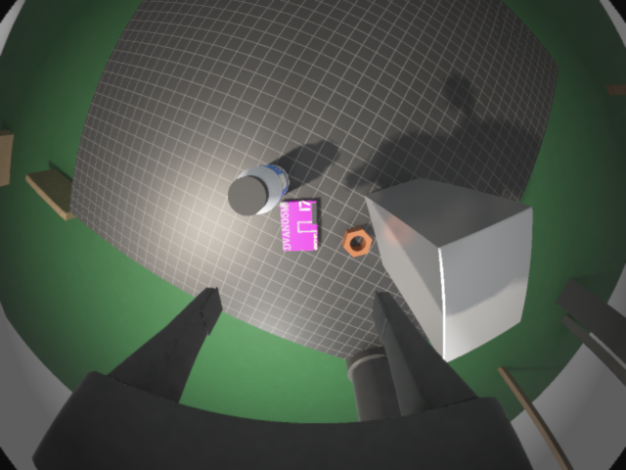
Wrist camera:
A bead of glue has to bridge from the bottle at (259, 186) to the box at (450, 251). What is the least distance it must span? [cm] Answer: 9
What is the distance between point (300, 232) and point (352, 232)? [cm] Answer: 6
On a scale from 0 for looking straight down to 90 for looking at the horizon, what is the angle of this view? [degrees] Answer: 18
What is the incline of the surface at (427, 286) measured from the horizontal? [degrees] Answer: 90
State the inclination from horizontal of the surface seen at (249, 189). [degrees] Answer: 0
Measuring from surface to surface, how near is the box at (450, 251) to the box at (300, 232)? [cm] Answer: 6
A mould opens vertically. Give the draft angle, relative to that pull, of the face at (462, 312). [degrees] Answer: 90
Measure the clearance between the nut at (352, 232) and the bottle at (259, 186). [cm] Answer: 9
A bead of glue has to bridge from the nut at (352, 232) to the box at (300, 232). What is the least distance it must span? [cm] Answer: 3
